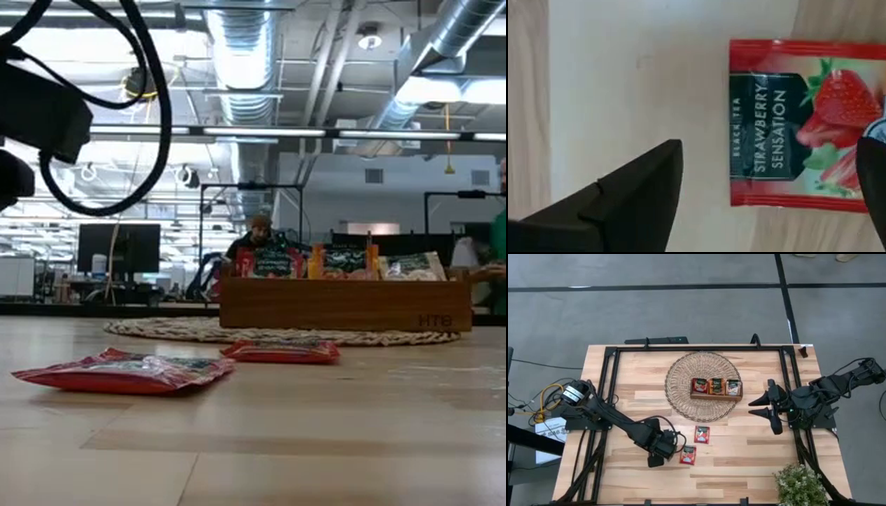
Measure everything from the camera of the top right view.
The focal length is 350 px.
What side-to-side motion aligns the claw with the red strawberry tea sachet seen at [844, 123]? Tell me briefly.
Just about 28 millimetres to the right.

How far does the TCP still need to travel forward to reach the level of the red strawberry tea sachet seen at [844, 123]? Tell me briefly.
Around 17 millimetres to go.

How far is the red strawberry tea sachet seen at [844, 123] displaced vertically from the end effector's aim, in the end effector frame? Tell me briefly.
Looks like 4 millimetres up.

